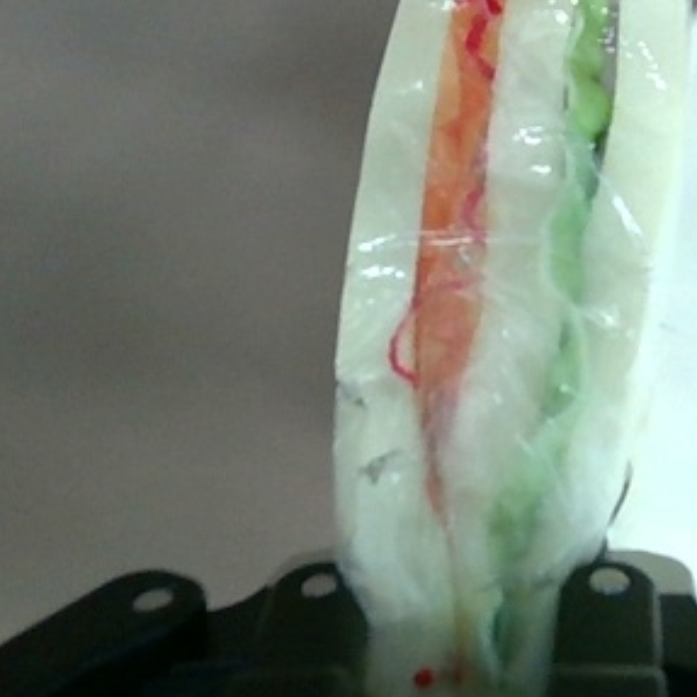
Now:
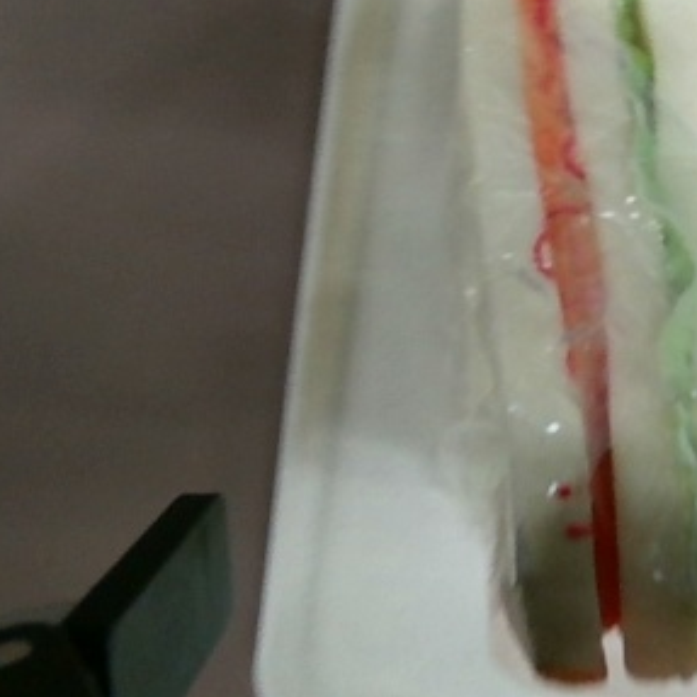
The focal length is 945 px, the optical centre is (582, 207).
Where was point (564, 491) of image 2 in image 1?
moved
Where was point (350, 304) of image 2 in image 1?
hidden
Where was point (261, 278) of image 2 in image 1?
hidden
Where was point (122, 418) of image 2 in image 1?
hidden
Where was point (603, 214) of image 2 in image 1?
moved
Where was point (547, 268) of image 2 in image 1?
moved
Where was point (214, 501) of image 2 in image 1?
on the gripper
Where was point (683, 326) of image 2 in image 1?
moved
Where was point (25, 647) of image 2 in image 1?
on the gripper
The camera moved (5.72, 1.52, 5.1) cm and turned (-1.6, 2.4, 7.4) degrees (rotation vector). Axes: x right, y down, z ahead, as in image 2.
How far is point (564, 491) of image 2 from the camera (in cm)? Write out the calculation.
In image 1: it moved, so can't triangulate
Depth ~ 14.0 cm
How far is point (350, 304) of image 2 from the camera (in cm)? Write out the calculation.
In image 1: hidden, so can't triangulate
Depth ~ 24.4 cm
